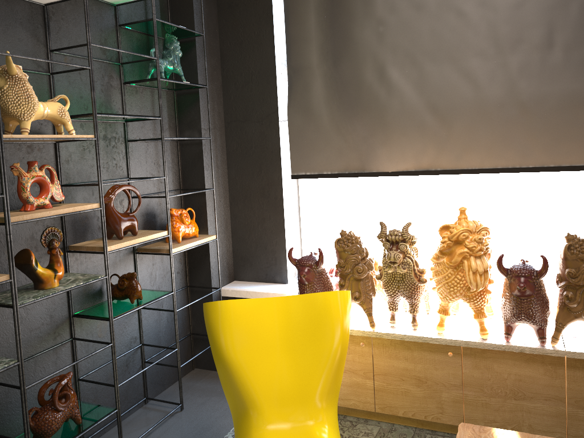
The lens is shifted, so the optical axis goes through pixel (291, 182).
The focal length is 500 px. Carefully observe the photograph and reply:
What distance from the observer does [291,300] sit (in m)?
2.18

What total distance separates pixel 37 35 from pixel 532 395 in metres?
2.93

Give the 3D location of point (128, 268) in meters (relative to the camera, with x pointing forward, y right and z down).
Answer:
(2.98, -0.97, 0.51)

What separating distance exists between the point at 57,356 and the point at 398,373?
1734mm

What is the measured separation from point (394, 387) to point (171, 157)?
1971 mm

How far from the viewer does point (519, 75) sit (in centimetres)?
285

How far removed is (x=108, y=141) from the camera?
285 centimetres

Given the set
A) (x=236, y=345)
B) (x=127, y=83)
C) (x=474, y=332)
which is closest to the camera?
(x=236, y=345)

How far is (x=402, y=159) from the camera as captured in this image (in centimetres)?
315

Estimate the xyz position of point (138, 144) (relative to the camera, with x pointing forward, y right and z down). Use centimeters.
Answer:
(309, -94, -24)

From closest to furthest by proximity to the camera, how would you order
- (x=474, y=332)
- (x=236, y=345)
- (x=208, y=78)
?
(x=236, y=345)
(x=474, y=332)
(x=208, y=78)

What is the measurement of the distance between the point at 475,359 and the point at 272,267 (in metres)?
1.54

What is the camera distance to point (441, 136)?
120 inches

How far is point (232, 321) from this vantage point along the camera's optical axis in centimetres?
208

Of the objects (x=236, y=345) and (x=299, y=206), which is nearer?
(x=236, y=345)

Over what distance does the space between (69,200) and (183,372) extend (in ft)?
5.00

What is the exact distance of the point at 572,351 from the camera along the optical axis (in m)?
2.27

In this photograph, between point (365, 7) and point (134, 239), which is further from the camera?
point (365, 7)

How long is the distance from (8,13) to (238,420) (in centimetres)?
207

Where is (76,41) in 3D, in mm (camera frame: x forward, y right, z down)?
(2661, -1139, -741)

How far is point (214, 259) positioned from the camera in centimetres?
349

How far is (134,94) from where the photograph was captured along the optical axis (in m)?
3.06
